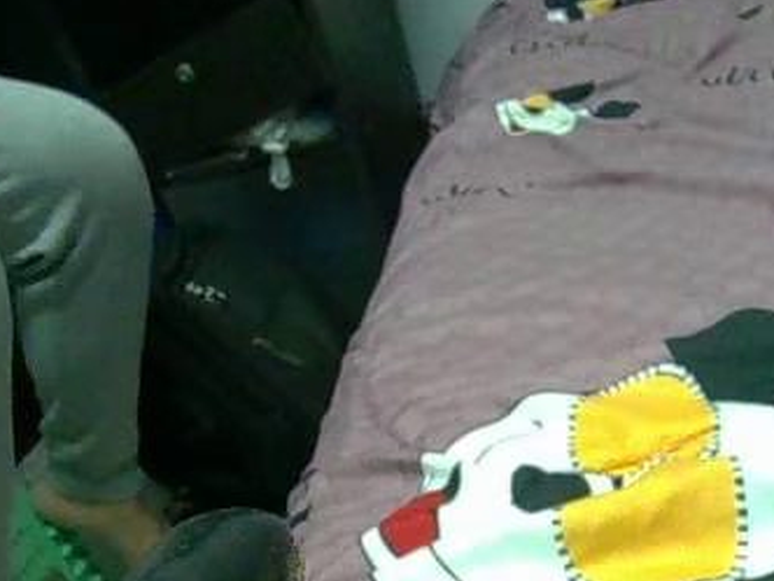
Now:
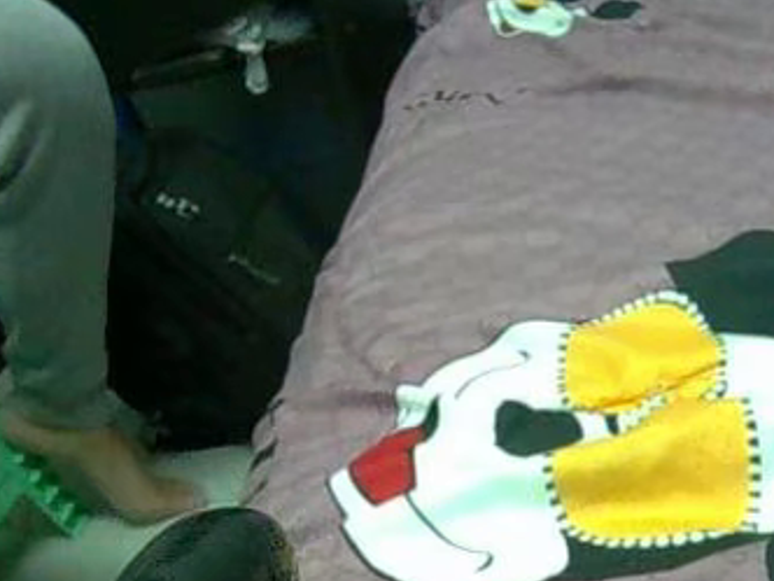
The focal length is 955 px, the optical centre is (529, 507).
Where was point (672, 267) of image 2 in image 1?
[671, 342]
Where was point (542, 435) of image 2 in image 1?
[553, 494]
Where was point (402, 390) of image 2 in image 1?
[426, 458]
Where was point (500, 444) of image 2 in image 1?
[515, 503]
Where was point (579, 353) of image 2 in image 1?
[587, 421]
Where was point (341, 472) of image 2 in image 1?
[371, 531]
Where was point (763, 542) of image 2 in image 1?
out of view
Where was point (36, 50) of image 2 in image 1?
[86, 150]
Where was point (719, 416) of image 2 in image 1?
[710, 473]
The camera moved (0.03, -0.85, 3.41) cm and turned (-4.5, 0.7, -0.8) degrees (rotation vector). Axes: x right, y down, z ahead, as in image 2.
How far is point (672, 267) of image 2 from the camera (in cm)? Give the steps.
Match in image 1: (671, 342)
Lens distortion: small
Corrected for the turn = (671, 342) rotated by (4.5, -0.7, 0.8) degrees = (664, 266)
Shift in x = 664 - 672 = -8 px, too small to triangulate
Depth ≈ 41.6 cm
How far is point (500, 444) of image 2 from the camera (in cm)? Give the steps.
Match in image 1: (515, 503)
Lens distortion: small
Corrected for the turn = (515, 503) rotated by (4.5, -0.7, 0.8) degrees = (504, 428)
Shift in y = 428 - 444 = -16 px
Pixels from centre = 428 - 507 = -79 px
Depth = (focal length * move down - pixels from centre * move ahead) / shift = (955 * (-0.85) - (-79) * 3.41) / (-16) = (-811.75 - (-269.39)) / (-16) = -542.36 / (-16) = 33.9 cm
